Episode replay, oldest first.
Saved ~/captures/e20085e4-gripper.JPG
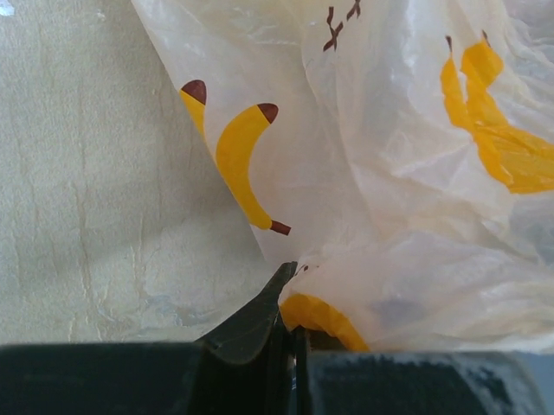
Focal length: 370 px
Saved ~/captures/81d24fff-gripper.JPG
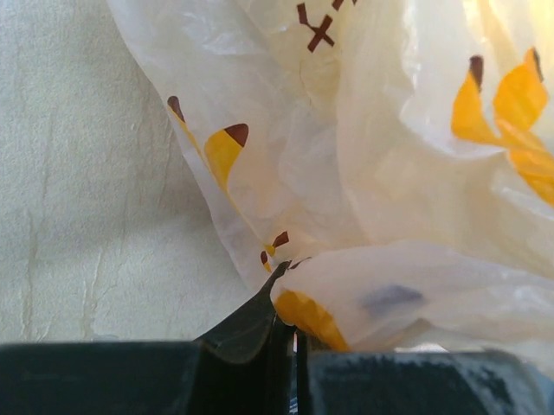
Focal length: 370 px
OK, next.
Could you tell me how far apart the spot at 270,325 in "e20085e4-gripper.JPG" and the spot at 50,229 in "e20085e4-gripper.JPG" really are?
Around 126 mm, point to point.
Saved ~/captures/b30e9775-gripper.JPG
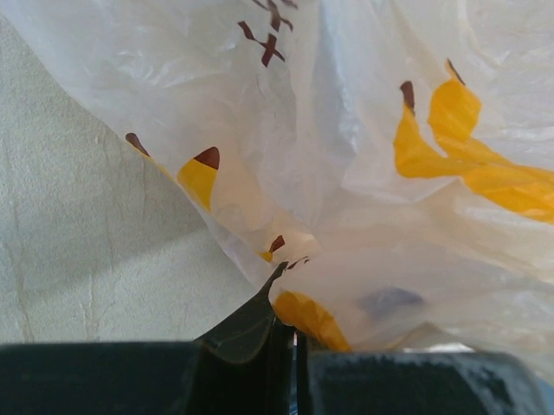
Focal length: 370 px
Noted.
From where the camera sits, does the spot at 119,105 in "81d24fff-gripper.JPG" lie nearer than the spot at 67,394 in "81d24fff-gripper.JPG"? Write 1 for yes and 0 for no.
0
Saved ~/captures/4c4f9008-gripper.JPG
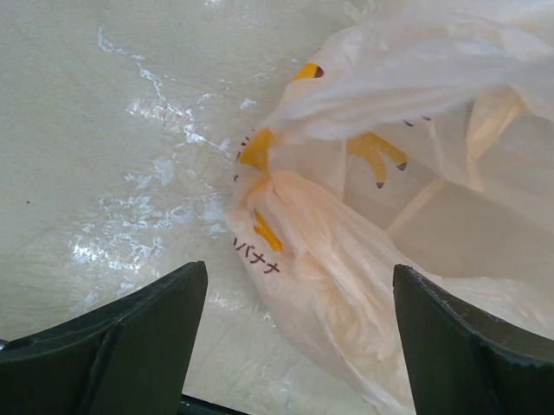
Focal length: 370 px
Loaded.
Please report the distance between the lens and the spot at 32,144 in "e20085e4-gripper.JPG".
Approximately 156 mm.
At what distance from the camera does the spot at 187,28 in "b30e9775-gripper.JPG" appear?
About 145 mm from the camera.
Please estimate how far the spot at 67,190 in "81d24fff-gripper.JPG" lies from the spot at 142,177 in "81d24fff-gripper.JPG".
Around 29 mm.
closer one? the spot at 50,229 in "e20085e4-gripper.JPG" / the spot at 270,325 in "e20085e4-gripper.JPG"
the spot at 270,325 in "e20085e4-gripper.JPG"
